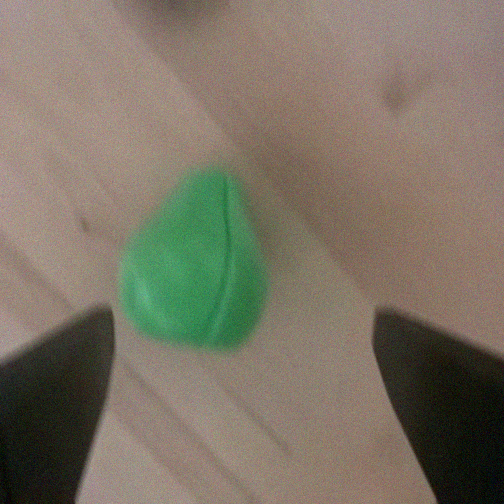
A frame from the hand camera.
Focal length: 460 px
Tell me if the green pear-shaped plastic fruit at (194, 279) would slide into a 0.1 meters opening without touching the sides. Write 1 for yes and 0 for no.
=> 1
